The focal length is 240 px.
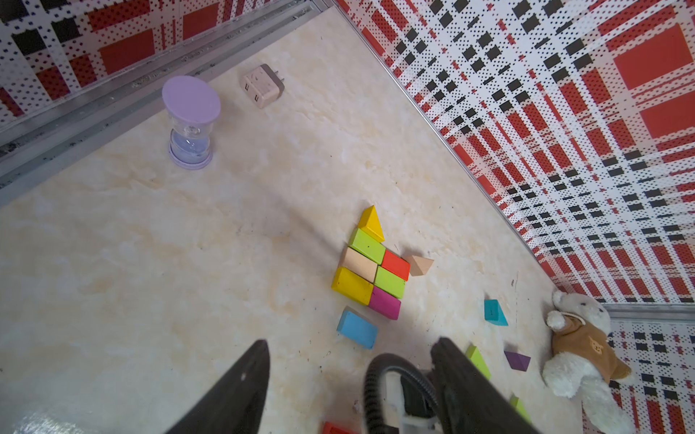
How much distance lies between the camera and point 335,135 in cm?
42.3

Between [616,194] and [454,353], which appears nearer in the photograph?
[454,353]

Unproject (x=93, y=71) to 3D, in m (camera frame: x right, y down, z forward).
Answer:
(-0.299, -0.156, 0.283)

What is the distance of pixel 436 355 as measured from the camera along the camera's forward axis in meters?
0.093

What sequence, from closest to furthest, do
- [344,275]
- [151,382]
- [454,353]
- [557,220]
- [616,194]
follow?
[454,353] → [151,382] → [344,275] → [616,194] → [557,220]

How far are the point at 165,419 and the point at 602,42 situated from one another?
0.772m

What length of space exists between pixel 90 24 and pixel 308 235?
31.0 cm

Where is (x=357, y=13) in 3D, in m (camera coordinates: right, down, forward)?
(0.015, -0.427, 0.554)

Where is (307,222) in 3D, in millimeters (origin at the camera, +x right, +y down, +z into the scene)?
(-62, 11, 354)

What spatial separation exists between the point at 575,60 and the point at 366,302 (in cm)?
55.1

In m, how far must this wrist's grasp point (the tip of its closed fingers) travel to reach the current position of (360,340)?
0.266

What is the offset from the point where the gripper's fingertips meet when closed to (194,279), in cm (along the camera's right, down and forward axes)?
(-16.9, 1.5, 16.9)

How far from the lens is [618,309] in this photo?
75.5 centimetres

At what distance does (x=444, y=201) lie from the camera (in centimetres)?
55.3

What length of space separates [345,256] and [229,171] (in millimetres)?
190

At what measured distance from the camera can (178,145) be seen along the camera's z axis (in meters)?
0.260

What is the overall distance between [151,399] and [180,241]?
0.139 meters

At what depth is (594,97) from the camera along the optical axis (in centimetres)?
46.7

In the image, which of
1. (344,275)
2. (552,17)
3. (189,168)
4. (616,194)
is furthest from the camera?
(616,194)

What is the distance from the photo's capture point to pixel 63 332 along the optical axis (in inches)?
8.07

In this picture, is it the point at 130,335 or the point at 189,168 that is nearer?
the point at 130,335

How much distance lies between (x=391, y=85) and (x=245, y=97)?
338mm

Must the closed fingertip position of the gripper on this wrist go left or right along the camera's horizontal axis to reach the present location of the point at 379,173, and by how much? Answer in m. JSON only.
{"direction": "right", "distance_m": 0.055}

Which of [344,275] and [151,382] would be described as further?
[344,275]

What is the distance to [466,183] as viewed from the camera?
624 millimetres

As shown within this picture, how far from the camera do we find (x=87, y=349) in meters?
0.210

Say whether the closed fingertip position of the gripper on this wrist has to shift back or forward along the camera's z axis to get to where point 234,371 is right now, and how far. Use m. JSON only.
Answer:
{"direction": "back", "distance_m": 0.020}
